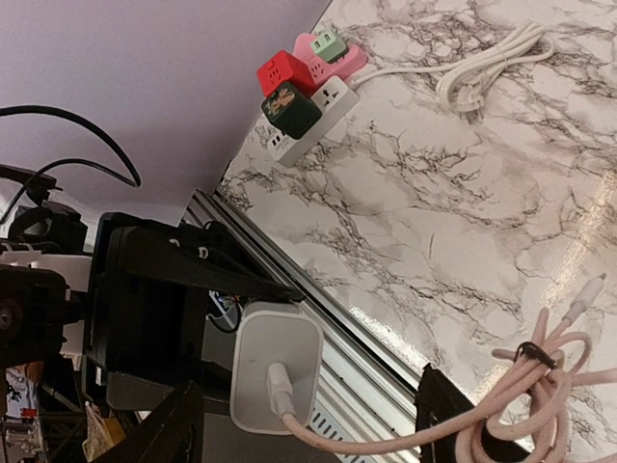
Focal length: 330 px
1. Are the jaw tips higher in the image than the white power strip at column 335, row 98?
no
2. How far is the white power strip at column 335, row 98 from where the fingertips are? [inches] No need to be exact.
17 in
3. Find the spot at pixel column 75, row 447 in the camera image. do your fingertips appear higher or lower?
higher
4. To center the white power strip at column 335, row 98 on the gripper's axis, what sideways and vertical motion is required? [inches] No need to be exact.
2 in right; 2 in up
